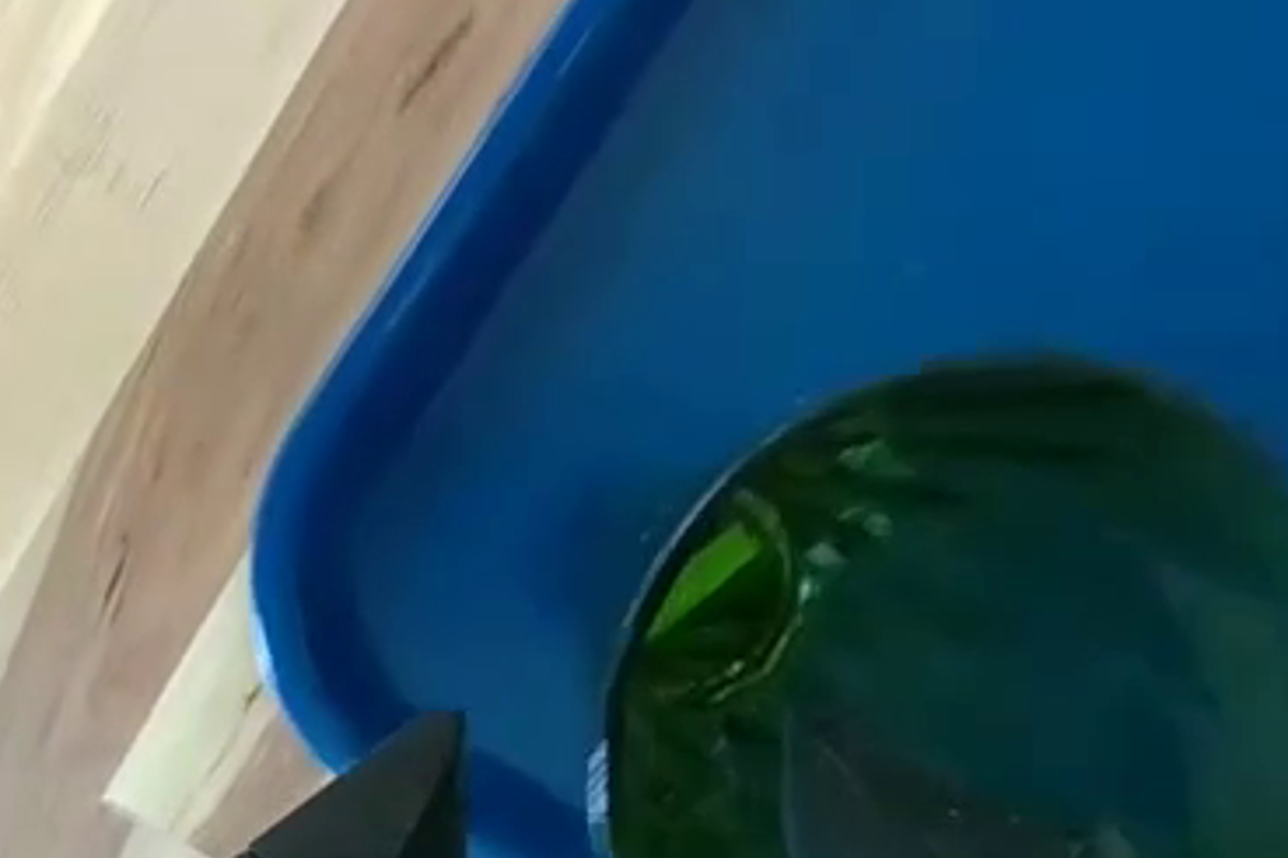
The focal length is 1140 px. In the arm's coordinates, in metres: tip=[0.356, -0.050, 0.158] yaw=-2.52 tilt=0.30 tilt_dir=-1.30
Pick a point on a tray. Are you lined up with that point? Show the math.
Tray: at (1233, 159)
Where the gripper would land: (506, 597)
Gap right in the picture ~ 0.185 m
Gap up in the picture ~ 0.109 m
Picture right, in the arm's axes = (cos(yaw), sin(yaw)) = (cos(-2.52), sin(-2.52)) = (-0.813, -0.582)
Picture up, in the arm's axes = (-sin(yaw), cos(yaw)) = (0.582, -0.813)
Move = gap right * picture right + gap up * picture up = 0.185 * (-0.813, -0.582) + 0.109 * (0.582, -0.813) = (-0.087, -0.196) m
Target = tip + move = (0.356, -0.050) + (-0.087, -0.196) = (0.269, -0.246) m
Length of the move = sqrt((-0.087)**2 + (-0.196)**2) = 0.214 m
Lined up (within 0.02 m)? 0.214 >= 0.02, so no
